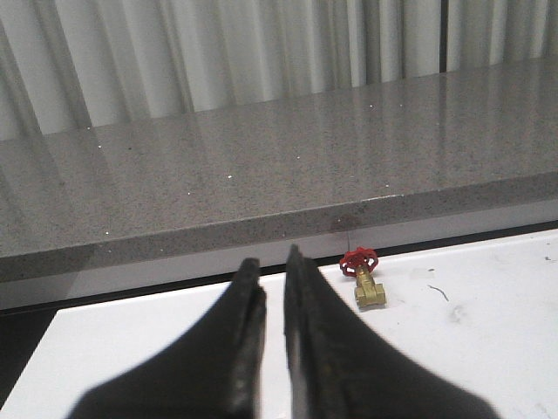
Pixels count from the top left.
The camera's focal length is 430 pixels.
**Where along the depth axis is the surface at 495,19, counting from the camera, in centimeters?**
roughly 113.9 centimeters

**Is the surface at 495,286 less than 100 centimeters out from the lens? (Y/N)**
Y

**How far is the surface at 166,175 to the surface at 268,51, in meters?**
roughly 0.518 meters

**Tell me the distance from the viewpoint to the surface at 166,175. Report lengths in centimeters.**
roughly 76.2 centimeters

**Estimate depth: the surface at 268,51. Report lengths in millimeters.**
roughly 1118 millimeters

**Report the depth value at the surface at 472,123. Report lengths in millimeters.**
roughly 762 millimeters

